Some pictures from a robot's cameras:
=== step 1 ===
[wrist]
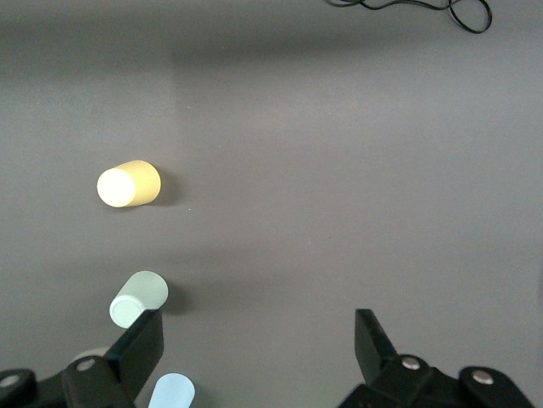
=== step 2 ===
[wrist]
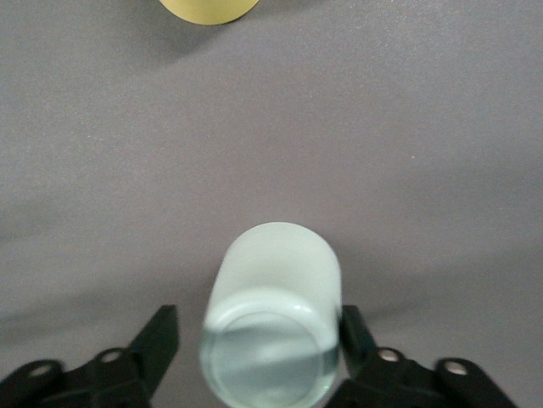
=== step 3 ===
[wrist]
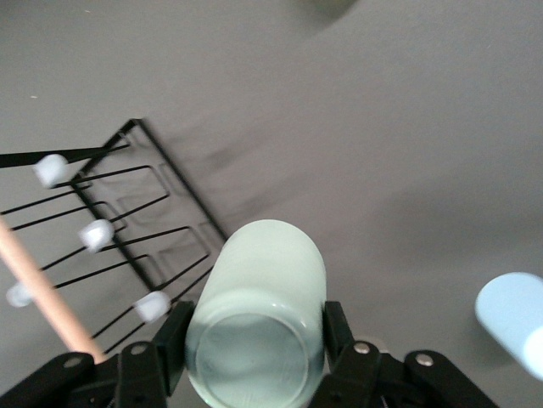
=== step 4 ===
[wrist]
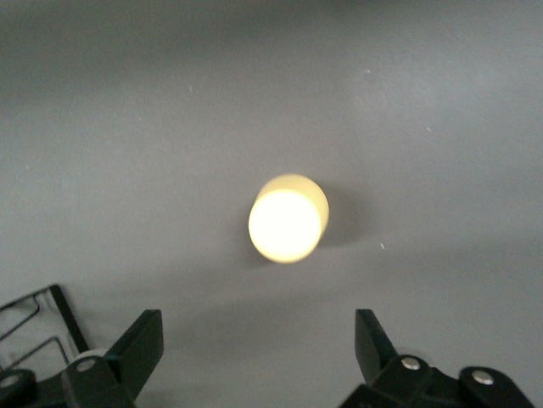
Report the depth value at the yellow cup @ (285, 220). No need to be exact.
about 25 centimetres

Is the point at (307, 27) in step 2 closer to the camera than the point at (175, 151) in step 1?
yes

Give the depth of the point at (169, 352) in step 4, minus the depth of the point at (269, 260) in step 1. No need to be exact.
-22 centimetres

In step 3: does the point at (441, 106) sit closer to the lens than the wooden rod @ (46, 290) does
no

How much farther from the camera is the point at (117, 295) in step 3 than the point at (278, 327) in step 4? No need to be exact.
10 centimetres

